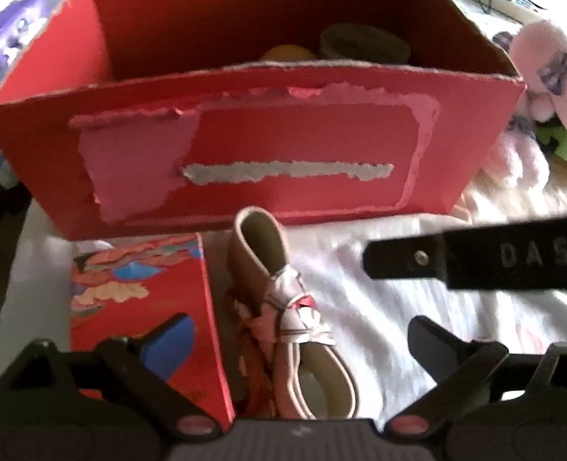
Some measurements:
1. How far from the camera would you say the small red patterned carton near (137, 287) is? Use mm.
179mm.
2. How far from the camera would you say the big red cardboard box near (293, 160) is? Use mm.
193mm.
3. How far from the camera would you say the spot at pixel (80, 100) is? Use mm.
140mm.
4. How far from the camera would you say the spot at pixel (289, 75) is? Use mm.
145mm.
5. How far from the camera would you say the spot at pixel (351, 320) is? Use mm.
218mm.
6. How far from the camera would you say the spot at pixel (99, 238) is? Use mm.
240mm.
